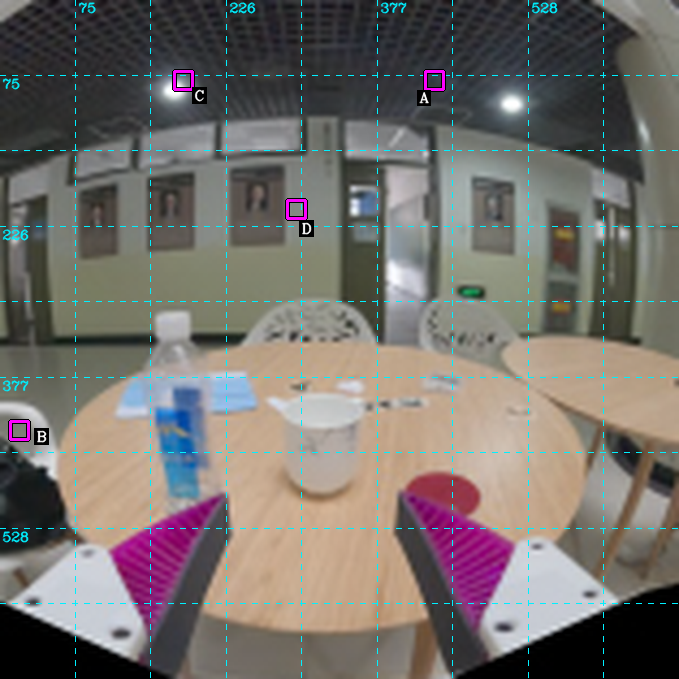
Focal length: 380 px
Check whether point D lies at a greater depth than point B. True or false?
True
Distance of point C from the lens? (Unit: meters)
2.5 metres
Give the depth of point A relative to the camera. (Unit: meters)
2.8 metres
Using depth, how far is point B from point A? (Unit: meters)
4.4 metres
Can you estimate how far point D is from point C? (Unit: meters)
2.0 metres
